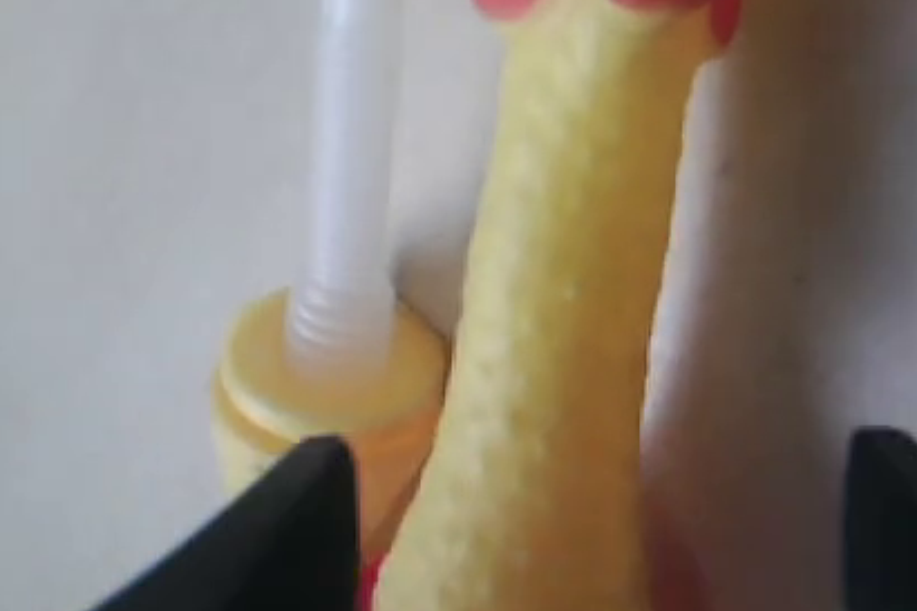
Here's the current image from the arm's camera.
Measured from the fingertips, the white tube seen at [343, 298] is 74 millimetres away.
